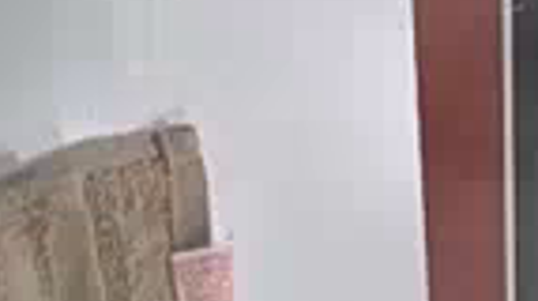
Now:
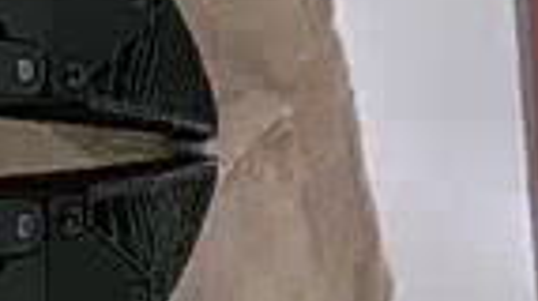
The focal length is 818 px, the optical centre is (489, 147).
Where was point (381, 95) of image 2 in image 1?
out of view
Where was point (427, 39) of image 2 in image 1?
out of view
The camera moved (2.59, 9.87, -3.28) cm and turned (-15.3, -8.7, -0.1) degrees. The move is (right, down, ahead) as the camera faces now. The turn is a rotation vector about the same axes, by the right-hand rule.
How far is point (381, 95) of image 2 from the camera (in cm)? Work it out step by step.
Match in image 1: out of view, so can't triangulate
Depth ≈ 44.9 cm
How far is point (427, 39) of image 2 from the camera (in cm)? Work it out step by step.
Match in image 1: out of view, so can't triangulate
Depth ≈ 47.7 cm
